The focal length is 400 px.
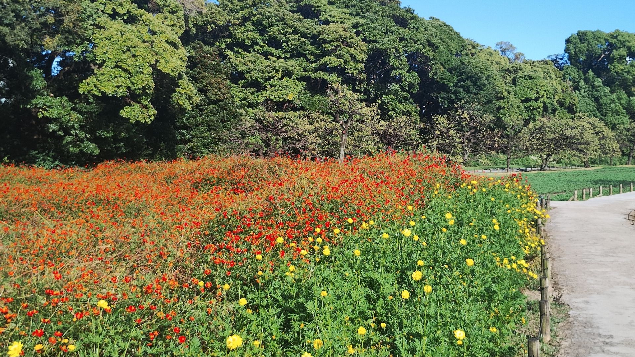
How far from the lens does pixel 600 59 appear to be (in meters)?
68.0

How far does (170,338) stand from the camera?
3859 millimetres

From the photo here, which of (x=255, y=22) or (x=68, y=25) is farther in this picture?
(x=255, y=22)

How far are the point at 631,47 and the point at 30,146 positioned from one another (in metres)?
83.1

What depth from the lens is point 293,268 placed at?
452cm

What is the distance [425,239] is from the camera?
20.0 ft

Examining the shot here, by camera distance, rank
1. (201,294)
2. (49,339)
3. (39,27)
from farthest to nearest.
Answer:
1. (39,27)
2. (201,294)
3. (49,339)

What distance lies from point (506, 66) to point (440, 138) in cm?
2608

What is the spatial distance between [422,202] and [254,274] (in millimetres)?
5101

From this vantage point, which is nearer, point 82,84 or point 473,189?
point 473,189

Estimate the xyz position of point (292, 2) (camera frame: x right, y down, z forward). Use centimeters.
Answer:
(-242, -1687, 3866)

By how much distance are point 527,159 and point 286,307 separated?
52629mm

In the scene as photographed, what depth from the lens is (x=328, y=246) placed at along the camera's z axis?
603 cm

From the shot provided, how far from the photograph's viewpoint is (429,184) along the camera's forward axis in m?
10.4

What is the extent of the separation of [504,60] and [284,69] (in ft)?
141

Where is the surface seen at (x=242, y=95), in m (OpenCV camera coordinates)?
(-5.10, -5.61, 27.38)

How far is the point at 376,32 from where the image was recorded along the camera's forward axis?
3331 cm

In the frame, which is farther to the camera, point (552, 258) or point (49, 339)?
point (552, 258)

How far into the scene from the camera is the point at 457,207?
8258mm

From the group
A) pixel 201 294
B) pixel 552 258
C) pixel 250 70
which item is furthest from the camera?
pixel 250 70

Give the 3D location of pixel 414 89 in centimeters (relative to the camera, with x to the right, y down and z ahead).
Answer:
(813, -749, 3384)

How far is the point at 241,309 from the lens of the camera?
427cm

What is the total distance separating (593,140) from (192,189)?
49.6 metres
